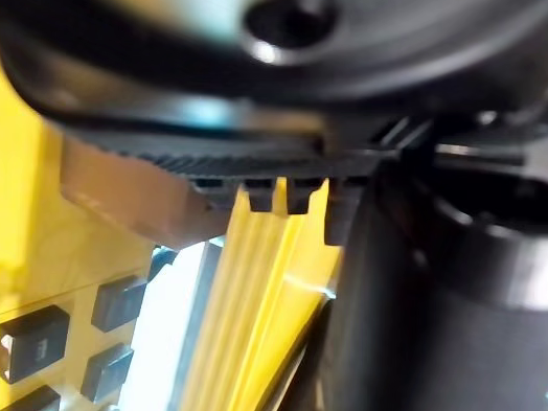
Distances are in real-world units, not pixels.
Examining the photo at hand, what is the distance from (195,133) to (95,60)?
0.02 metres

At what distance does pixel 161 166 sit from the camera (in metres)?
0.07

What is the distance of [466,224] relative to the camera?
1.65 inches

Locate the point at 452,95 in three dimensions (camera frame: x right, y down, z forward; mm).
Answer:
(26, -16, 47)

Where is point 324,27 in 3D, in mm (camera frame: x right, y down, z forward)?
(7, -24, 45)

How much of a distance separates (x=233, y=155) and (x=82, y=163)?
0.60 m

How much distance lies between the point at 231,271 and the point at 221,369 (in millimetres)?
87

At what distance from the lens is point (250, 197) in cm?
14.7

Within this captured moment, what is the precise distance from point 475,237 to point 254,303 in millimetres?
200

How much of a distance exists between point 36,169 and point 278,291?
21.38 inches

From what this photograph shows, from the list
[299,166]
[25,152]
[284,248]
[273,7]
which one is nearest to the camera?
[273,7]

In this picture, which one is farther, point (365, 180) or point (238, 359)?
point (238, 359)

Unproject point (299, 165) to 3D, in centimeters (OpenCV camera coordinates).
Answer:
(0.6, -0.9, 7.1)

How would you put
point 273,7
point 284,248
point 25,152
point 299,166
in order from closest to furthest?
1. point 273,7
2. point 299,166
3. point 284,248
4. point 25,152

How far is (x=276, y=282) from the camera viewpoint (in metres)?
0.23

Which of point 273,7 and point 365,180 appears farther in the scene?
point 365,180

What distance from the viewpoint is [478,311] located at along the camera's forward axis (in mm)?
42

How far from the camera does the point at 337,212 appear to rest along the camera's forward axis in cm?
12.6

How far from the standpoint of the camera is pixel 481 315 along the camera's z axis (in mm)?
42

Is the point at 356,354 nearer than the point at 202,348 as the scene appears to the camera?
Yes

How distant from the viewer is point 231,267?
0.23 meters

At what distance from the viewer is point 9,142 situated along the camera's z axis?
0.52 m
